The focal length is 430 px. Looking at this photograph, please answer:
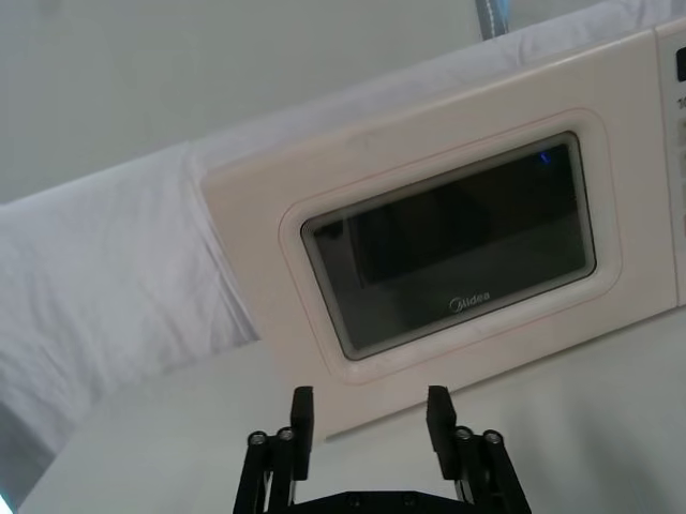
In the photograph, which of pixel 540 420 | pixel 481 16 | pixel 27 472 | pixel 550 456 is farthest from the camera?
pixel 481 16

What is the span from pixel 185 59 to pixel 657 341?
873 millimetres

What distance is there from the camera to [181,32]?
2.659ft

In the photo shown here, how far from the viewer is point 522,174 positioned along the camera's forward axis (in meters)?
0.329

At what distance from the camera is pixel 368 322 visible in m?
0.347

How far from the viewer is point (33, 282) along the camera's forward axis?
645mm

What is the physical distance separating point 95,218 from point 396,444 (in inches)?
21.51

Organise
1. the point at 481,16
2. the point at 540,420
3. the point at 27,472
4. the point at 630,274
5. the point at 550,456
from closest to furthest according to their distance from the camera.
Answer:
the point at 550,456 < the point at 540,420 < the point at 630,274 < the point at 27,472 < the point at 481,16

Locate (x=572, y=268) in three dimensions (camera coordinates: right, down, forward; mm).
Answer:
(194, 9, 362)

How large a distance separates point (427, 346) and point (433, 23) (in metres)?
0.746

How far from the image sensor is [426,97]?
315mm

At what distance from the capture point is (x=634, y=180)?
0.337 meters

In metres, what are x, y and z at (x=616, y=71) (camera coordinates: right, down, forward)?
(0.200, -0.139, 0.312)

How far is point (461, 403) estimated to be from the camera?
37.1cm

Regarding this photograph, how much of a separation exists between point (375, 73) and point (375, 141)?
2.102 feet

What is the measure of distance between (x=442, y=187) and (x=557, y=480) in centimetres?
21.8

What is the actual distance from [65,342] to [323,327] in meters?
0.556

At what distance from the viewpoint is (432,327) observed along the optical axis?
1.174ft

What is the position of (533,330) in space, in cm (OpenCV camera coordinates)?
(16.2, 6.3, 36.6)

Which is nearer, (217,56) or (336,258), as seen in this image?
(336,258)

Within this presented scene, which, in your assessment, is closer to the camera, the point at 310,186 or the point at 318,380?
the point at 310,186

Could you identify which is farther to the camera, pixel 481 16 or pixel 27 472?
pixel 481 16

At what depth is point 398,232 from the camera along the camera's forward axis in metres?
0.328
